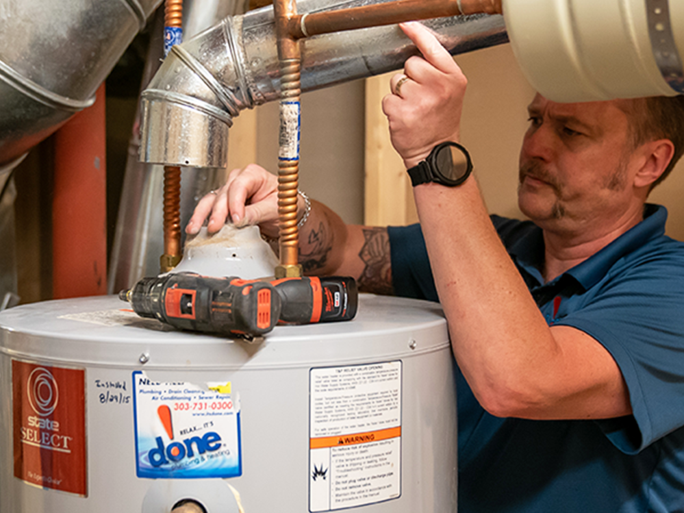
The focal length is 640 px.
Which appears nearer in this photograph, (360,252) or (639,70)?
(639,70)

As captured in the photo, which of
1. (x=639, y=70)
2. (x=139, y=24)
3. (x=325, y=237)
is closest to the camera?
(x=639, y=70)

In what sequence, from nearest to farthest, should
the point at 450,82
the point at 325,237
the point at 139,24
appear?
the point at 450,82
the point at 139,24
the point at 325,237

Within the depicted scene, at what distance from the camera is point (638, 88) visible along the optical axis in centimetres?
67

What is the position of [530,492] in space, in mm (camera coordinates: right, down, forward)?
(314, 392, 1062)

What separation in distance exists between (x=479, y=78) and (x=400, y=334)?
1.09m

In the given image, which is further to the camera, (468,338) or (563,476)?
(563,476)

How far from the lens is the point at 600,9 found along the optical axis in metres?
0.61

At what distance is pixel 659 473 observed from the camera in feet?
3.31

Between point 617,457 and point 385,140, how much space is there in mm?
916

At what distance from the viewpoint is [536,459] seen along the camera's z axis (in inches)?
42.0

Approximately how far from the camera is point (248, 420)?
0.65 m

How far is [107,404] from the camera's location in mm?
661

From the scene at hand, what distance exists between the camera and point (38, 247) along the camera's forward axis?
4.53 feet

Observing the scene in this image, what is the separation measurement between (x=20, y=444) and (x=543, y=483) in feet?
2.58

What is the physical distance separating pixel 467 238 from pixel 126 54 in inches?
36.5

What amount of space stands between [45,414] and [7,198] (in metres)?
0.73

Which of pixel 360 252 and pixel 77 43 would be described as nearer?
pixel 77 43

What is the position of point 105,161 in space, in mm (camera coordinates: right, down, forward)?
(-516, -208, 1394)

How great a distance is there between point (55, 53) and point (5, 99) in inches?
3.8

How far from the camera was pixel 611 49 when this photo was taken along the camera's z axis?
0.63 m

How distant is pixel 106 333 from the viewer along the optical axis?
0.69 meters

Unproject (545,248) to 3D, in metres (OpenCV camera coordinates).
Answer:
(0.42, -0.02, 1.32)
